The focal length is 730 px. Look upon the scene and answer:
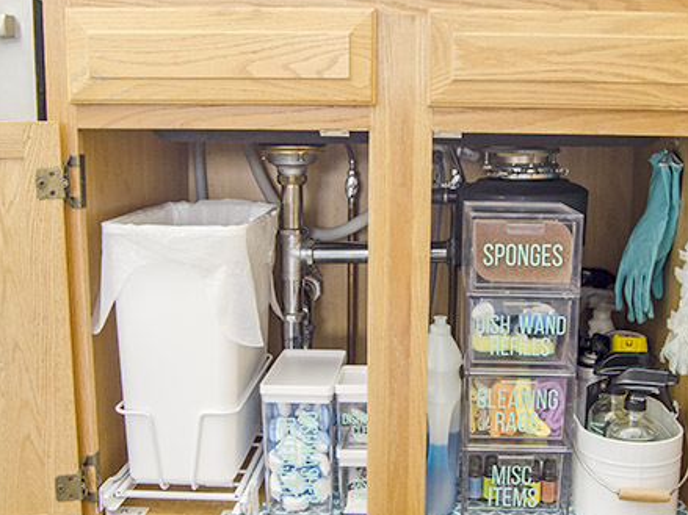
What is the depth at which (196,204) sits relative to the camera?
1.40m

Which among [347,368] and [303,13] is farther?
[347,368]

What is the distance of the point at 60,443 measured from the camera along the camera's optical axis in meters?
1.09

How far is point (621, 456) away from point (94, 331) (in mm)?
823

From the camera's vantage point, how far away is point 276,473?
1.16m

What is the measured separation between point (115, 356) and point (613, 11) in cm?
92

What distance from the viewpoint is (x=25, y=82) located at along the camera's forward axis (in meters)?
1.08

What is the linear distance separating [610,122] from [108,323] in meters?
0.83

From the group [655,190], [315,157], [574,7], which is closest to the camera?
[574,7]

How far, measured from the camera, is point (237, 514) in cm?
113

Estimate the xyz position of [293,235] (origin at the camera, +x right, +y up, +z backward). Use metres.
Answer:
(-0.10, 0.04, -1.41)

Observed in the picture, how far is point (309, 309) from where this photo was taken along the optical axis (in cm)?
149

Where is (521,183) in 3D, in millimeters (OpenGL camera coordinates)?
(309, 128, -1262)

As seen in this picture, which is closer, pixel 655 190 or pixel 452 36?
pixel 452 36

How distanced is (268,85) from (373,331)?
0.38 metres

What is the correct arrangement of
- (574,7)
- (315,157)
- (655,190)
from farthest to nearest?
1. (315,157)
2. (655,190)
3. (574,7)

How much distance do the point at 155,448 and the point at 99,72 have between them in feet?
1.89

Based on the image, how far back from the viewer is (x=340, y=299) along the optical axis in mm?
1572

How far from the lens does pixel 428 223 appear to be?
105 cm

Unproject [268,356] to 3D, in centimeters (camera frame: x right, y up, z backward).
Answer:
(-14, -19, -142)

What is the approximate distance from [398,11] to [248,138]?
0.34 metres

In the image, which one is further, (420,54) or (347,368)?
(347,368)

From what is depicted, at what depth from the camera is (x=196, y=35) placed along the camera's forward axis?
1030 mm
